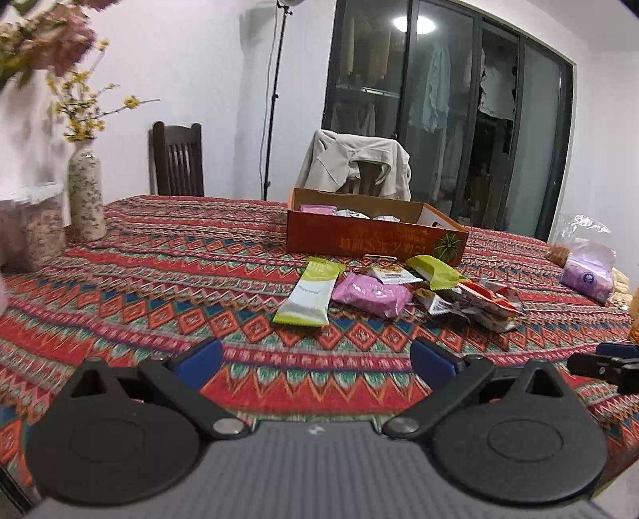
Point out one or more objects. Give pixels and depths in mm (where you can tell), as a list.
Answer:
- purple tissue pack (587, 275)
- clear jar (38, 228)
- lime wrapper (433, 272): 373 mm
- speckled vase (85, 195): 398 mm
- lamp stand (273, 100): 1599 mm
- pink packet (369, 294): 347 mm

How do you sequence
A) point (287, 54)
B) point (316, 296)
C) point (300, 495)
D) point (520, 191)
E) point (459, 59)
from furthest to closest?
point (520, 191) > point (459, 59) > point (287, 54) > point (316, 296) > point (300, 495)

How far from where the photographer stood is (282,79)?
1.720 metres

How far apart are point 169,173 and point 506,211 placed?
2588mm

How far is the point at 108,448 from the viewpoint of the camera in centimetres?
4.1

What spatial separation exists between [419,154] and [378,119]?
1.893ft

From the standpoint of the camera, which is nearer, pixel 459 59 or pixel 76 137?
pixel 76 137

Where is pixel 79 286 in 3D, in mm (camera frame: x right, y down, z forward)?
(-314, 26, 301)

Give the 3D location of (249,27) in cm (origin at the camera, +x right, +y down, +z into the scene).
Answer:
(-46.0, -163.2, 151.2)

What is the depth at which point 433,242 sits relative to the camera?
1.619ft

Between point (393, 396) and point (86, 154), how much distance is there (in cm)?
58.1

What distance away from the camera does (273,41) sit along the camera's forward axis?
158.6 cm

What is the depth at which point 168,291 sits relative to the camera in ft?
1.091

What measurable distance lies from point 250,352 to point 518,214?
282.1cm

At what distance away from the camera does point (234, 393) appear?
213 millimetres

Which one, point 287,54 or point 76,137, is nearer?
point 76,137

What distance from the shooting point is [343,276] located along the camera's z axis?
422 millimetres

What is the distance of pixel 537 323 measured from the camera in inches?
13.69
